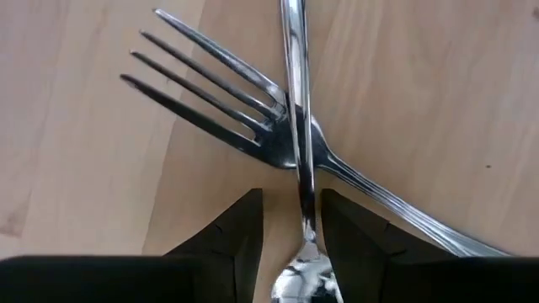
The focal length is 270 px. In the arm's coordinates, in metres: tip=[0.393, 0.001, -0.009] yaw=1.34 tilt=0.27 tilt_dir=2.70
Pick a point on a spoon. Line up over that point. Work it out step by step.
Spoon: at (296, 144)
Where the gripper would land: (296, 201)
Gap right in the image ≈ -0.001 m
Gap up in the image ≈ 0.023 m
Image right, in the arm's axes = (cos(yaw), sin(yaw)) = (cos(1.34), sin(1.34)) = (0.229, 0.973)
Image up, in the arm's axes = (-sin(yaw), cos(yaw)) = (-0.973, 0.229)
Move = gap right × image right + gap up × image up = -0.001 × (0.229, 0.973) + 0.023 × (-0.973, 0.229) = (-0.023, 0.004) m
Target = tip + move = (0.393, 0.001) + (-0.023, 0.004) = (0.370, 0.005) m
Distance to move = √((-0.023)² + 0.004²) = 0.023 m
Lined up to begin with (within 0.02 m)? 0.023 ≥ 0.02, so no
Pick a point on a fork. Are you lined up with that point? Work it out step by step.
Fork: at (276, 145)
Where the gripper would land: (296, 201)
Gap right in the image ≈ -0.009 m
Gap up in the image ≈ 0.024 m
Image right, in the arm's axes = (cos(yaw), sin(yaw)) = (cos(1.34), sin(1.34)) = (0.229, 0.973)
Image up, in the arm's axes = (-sin(yaw), cos(yaw)) = (-0.973, 0.229)
Move = gap right × image right + gap up × image up = -0.009 × (0.229, 0.973) + 0.024 × (-0.973, 0.229) = (-0.025, -0.003) m
Target = tip + move = (0.393, 0.001) + (-0.025, -0.003) = (0.368, -0.002) m
Distance to move = √((-0.025)² + (-0.003)²) = 0.025 m
Lined up (within 0.02 m)? 0.025 ≥ 0.02, so no
